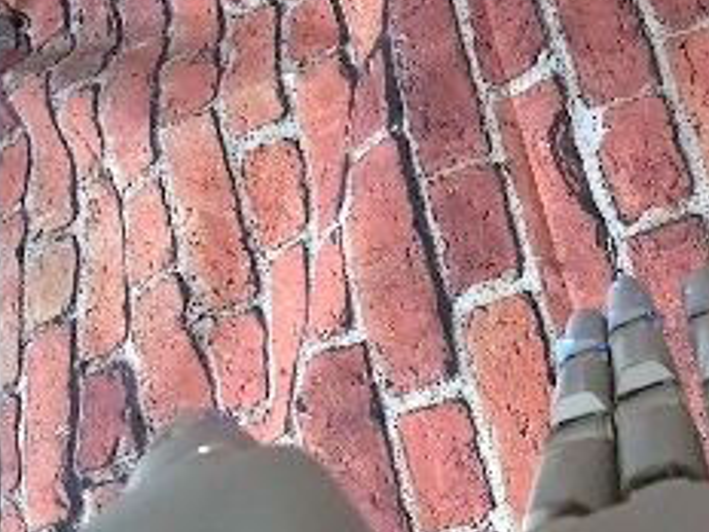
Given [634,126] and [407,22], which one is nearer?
[634,126]

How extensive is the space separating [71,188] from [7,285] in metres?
0.113

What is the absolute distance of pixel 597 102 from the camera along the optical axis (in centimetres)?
50.2

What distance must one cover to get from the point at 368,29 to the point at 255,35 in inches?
6.34

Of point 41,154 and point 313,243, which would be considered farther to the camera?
point 41,154

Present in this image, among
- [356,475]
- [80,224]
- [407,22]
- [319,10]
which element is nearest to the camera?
[356,475]

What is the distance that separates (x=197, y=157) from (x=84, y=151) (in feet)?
0.560

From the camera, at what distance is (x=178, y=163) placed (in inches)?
28.75

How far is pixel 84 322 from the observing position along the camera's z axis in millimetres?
759

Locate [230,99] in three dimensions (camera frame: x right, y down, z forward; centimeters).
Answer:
(-10.5, -14.4, 72.6)

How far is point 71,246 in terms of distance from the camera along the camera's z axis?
81.6 centimetres

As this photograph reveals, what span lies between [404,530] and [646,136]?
0.325 metres

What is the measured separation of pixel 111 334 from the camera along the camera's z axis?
2.398ft

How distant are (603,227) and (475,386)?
0.145 metres

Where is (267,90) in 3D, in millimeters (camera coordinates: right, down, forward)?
(-71, -151, 711)

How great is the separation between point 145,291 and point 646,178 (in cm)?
47.6

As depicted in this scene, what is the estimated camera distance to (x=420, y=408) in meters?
0.507

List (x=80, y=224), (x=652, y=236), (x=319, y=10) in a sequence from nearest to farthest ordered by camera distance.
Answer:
1. (x=652, y=236)
2. (x=319, y=10)
3. (x=80, y=224)

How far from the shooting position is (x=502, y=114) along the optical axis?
1.749 ft

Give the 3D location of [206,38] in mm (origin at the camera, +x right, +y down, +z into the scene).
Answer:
(-142, -219, 820)

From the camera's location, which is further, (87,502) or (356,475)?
(87,502)

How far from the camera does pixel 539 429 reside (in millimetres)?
470

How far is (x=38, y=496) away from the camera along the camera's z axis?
2.327 ft
